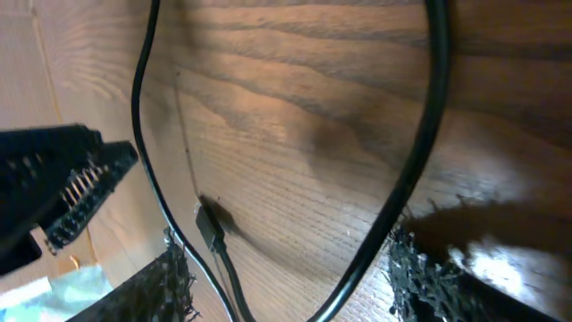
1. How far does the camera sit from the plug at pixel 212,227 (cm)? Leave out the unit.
18.5
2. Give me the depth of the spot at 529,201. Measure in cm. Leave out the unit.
6.7
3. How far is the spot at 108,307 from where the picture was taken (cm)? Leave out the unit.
6.2
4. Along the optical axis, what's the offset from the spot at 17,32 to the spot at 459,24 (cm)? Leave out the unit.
-52.3
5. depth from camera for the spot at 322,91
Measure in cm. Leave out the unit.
10.4
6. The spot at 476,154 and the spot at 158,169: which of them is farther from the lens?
spot at 158,169
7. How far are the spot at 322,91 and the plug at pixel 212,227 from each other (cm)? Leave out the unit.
12.1
